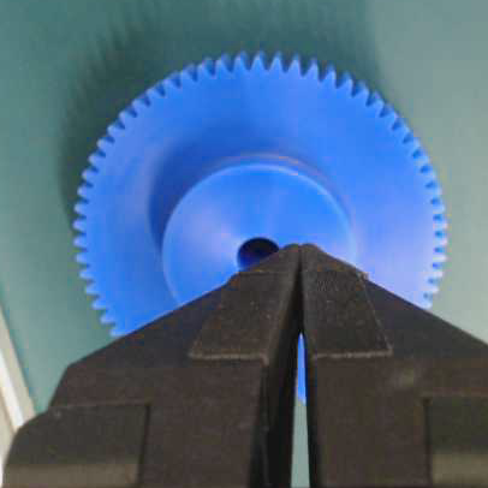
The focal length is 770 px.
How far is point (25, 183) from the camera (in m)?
0.224
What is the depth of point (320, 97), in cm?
20.4
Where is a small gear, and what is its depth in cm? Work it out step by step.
Pixel: (259, 173)
Endpoints: (77, 204), (432, 170)
Apparent size = √((432 - 77)² + (204 - 170)²) = 357 px
Physical size ≈ 9.9 cm
Depth = focal length × physical size / apparent size = 770 × 9.9 / 357 = 21.4 cm
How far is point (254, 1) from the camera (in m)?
0.207
